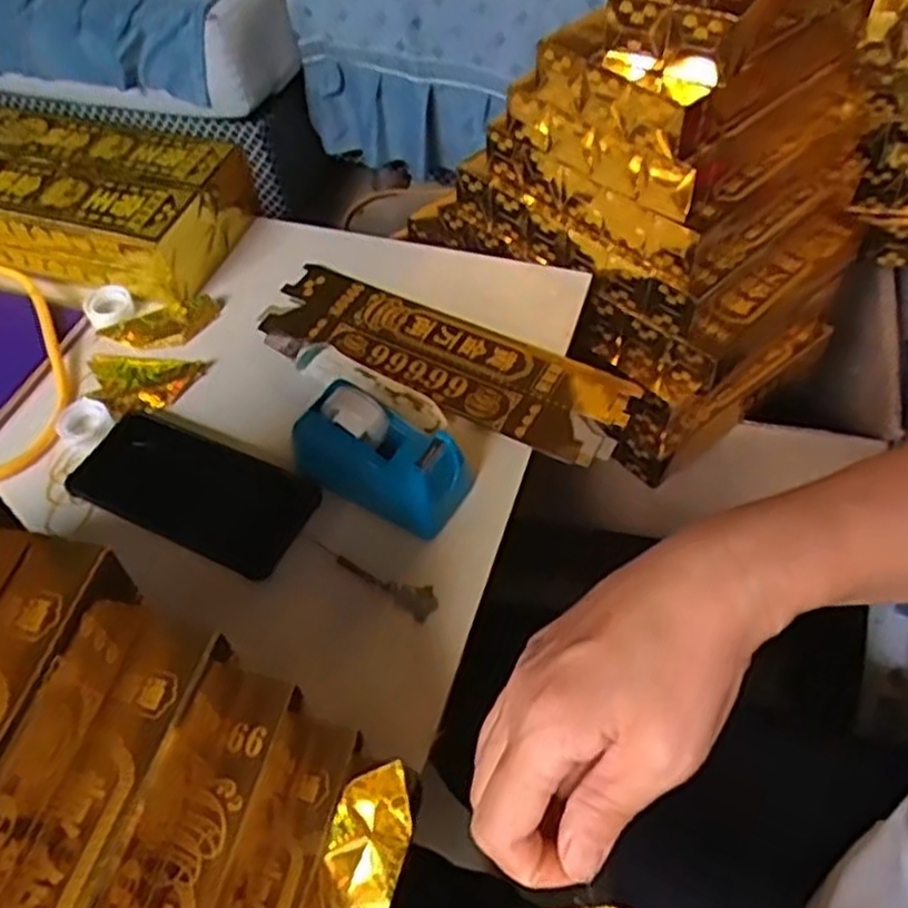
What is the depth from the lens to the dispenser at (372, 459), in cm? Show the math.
Edge pixels: (298, 419), (461, 503)
Real span across the line of sight ≈ 11.8 cm
Span in the image = √((461 − 298)² + (503 − 419)²) = 183 px
Focal length ≈ 830 px
Depth = focal length × real span ÷ span in the image = 830 × 11.8 ÷ 183 = 53.5 cm
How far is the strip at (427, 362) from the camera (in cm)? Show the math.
Edge pixels: (281, 290), (623, 427)
Real span across the line of sight ≈ 27.5 cm
Span in the image = √((623 − 281)² + (427 − 290)²) = 368 px
Depth = focal length × real span ÷ span in the image = 830 × 27.5 ÷ 368 = 62.0 cm
